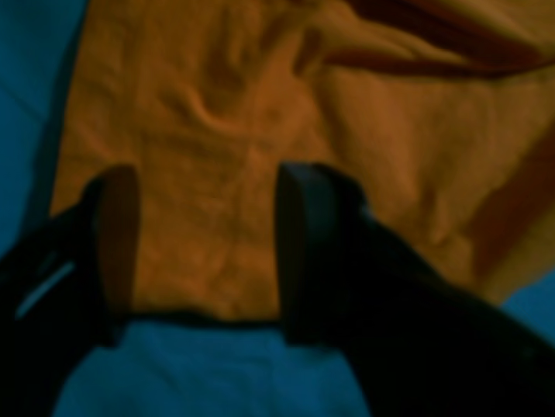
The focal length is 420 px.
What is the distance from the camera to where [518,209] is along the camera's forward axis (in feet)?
0.85

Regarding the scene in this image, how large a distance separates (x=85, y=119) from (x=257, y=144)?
89 mm

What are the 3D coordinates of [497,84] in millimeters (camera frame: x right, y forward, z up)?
(129, 276, 73)

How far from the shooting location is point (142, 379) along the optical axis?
19.2cm

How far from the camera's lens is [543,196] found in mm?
262

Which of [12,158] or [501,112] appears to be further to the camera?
[501,112]

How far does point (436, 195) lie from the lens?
0.25 metres

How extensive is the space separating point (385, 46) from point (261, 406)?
0.20 meters

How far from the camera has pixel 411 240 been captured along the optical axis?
0.795 ft

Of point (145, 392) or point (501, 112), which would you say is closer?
point (145, 392)

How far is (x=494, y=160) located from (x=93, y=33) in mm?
234

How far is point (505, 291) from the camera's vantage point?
24.7cm

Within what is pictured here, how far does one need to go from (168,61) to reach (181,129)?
0.04 m

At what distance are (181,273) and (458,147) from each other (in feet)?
0.57

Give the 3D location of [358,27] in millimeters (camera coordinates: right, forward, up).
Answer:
(43, 245, 99)

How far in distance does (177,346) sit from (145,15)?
0.17 m

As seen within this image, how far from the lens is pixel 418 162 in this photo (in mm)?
253

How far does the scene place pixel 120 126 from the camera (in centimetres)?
20.6

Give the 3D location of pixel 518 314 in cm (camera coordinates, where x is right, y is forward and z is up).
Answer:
(14.0, 26.5, -6.3)

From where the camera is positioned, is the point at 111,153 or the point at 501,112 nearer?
the point at 111,153

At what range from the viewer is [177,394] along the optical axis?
19.6 centimetres
